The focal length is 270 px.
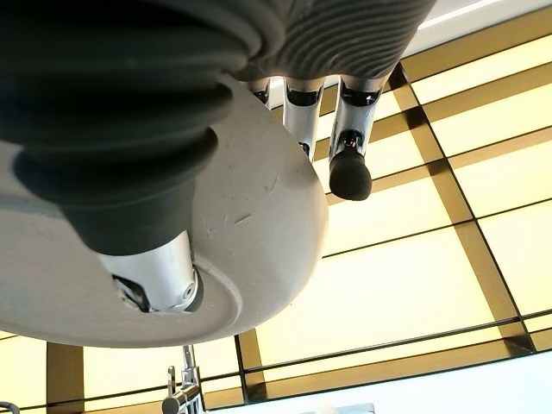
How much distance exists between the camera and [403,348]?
3.169 ft

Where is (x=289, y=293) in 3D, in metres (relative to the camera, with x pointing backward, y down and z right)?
(-0.116, 0.031, 0.011)

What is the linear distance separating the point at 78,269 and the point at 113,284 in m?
0.013

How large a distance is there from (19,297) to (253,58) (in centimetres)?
12.1

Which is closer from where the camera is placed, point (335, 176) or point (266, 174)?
point (266, 174)

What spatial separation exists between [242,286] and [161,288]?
0.034 meters

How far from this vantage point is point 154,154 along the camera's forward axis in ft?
0.166

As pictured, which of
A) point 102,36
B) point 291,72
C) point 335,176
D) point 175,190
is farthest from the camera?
point 335,176

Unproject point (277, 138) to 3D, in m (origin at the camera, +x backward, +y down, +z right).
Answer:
(-0.081, -0.024, 0.004)

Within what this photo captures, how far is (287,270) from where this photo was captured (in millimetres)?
105

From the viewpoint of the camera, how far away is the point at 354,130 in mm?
129

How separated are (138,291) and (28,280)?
5.1cm

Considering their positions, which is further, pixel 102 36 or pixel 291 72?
pixel 291 72

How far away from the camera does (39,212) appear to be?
0.074 metres

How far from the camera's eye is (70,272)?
9.5 cm

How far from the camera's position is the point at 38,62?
0.121ft

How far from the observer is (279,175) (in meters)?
0.087

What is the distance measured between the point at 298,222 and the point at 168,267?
0.151ft

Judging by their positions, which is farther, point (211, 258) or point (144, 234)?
point (211, 258)

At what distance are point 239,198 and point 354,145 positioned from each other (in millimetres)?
74

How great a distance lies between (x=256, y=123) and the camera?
76mm

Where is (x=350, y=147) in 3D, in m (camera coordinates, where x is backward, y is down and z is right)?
(-0.127, -0.034, 0.041)

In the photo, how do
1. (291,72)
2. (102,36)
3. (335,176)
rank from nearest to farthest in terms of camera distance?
(102,36) → (291,72) → (335,176)
